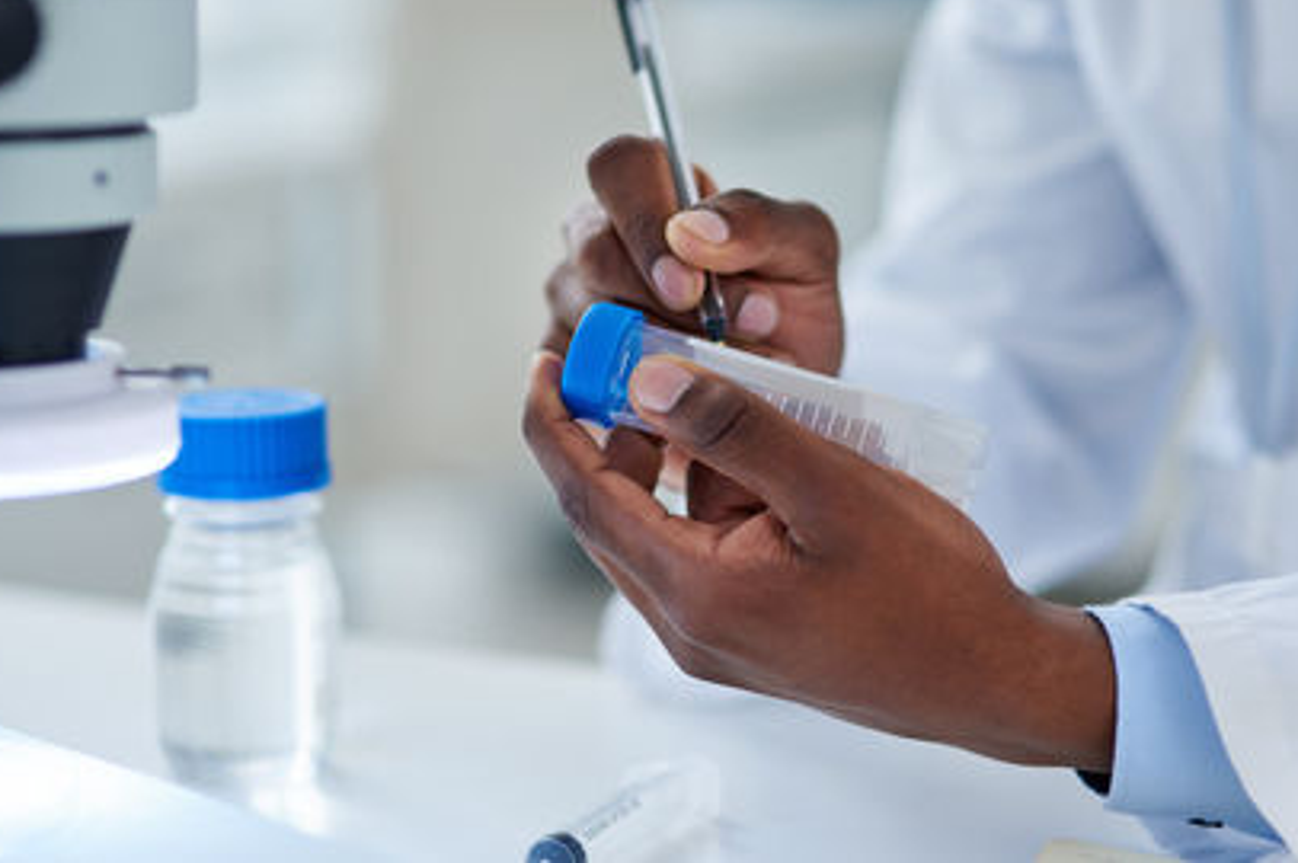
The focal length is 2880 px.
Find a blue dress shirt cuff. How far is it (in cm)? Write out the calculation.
Pixel: (1168, 730)
Edge pixels: (1120, 605), (1203, 823)
Span in the image = sqrt((1203 - 1120)**2 + (823 - 605)**2) = 233 px
Real span ~ 6.3 cm
Depth = focal length * real span / span in the image = 2880 * 6.3 / 233 = 77.9 cm
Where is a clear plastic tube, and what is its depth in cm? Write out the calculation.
Pixel: (784, 391)
Edge pixels: (573, 343), (983, 455)
Span in the image = sqrt((983 - 573)**2 + (455 - 343)**2) = 425 px
Real span ~ 11.7 cm
Depth = focal length * real span / span in the image = 2880 * 11.7 / 425 = 79.3 cm
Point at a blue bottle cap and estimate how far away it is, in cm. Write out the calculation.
Pixel: (250, 445)
Edge pixels: (161, 474), (324, 436)
Span in the image = sqrt((324 - 161)**2 + (474 - 436)**2) = 167 px
Real span ~ 4.7 cm
Depth = focal length * real span / span in the image = 2880 * 4.7 / 167 = 81.1 cm
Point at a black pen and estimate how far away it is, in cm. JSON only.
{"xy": [656, 84], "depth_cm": 85.7}
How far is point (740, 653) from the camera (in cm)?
73.8
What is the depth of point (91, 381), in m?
0.75
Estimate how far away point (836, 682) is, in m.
0.74
